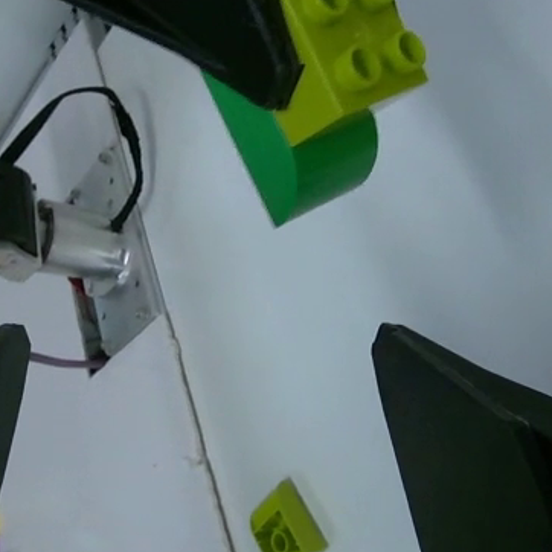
Operator: How far from the camera would you say the green plastic brick near <288, 539> is? Roughly is fine. Tell me briefly.
Robot: Roughly 36 cm.
Operator: Where is the green plastic brick near <288, 539> left-right relative to the gripper fingers, and how far? Roughly is fine. Answer in a sentence.
Robot: It comes to 5 cm right.
